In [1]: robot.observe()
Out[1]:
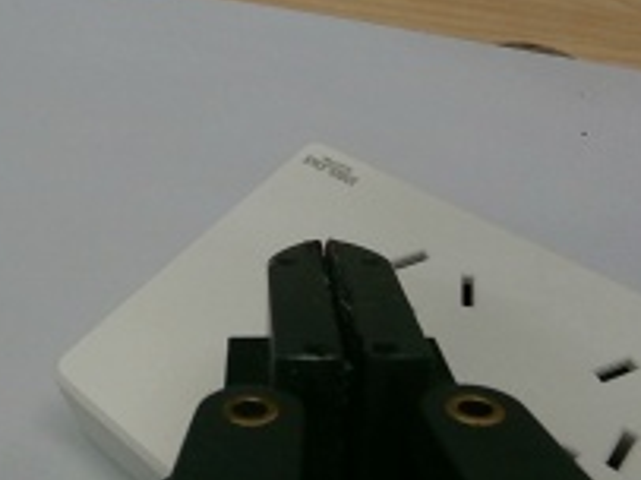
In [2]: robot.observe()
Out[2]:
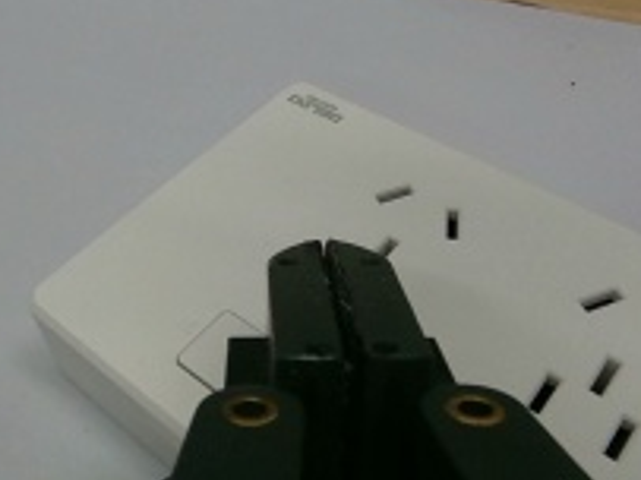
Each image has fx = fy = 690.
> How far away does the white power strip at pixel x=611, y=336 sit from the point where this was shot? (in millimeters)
Roughly 121 mm from the viewpoint.
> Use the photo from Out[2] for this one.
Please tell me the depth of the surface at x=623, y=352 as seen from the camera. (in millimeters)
Roughly 119 mm from the viewpoint.
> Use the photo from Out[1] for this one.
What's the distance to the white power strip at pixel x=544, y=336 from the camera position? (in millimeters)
I'd say 132 mm.
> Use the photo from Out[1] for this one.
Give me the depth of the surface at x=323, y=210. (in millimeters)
155 mm, roughly.
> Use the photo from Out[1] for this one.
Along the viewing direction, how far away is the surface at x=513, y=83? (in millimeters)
I'd estimate 226 mm.
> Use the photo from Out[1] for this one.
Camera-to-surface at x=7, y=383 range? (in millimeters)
The camera is 155 mm from the surface at x=7, y=383.
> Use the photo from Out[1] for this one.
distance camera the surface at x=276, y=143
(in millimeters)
The camera is 210 mm from the surface at x=276, y=143.
